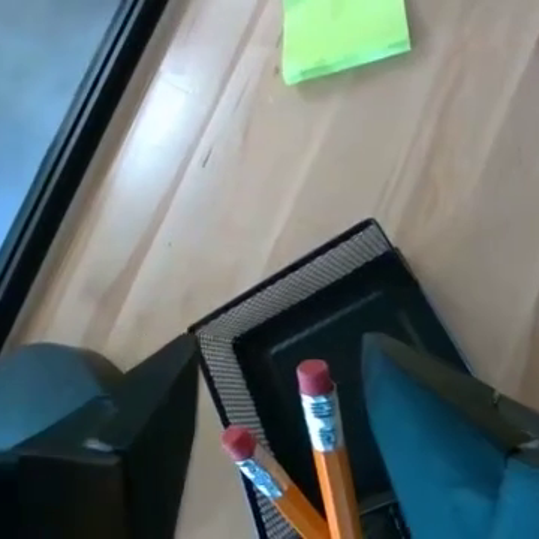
<question>gripper-frame offset to the orange pencil at pixel 318,388 in metres?</question>
<answer>0.006 m right, 0.004 m down, 0.006 m back.</answer>
